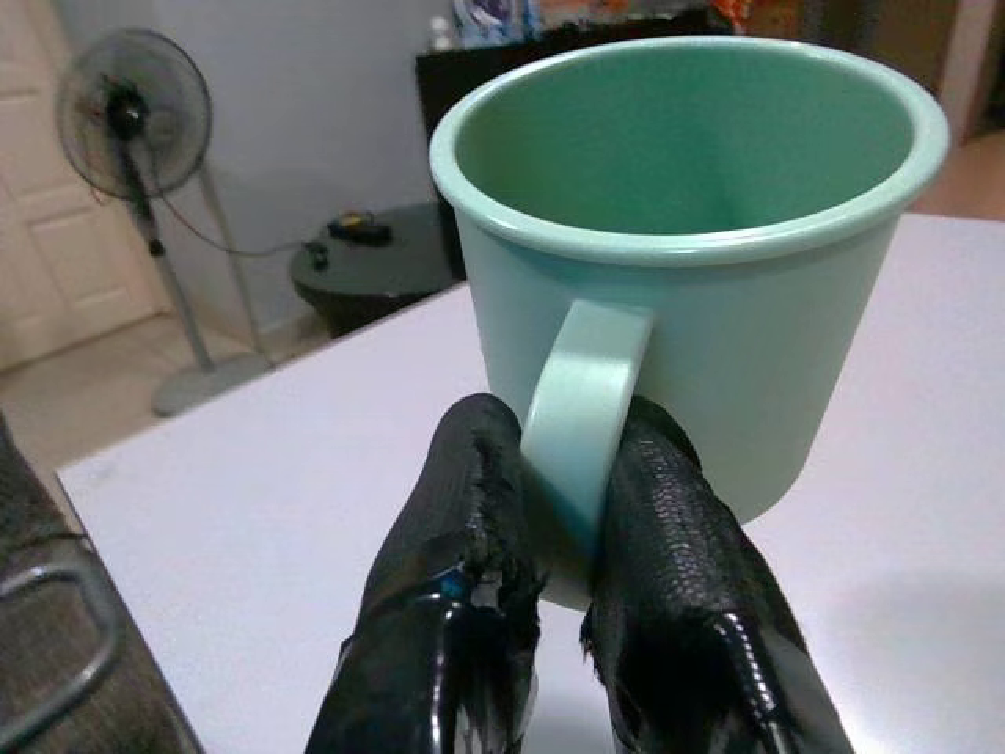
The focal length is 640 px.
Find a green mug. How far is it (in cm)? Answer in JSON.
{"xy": [690, 269], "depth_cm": 8.1}
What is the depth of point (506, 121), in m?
0.132
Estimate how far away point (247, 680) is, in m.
0.269
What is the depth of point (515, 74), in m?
0.130
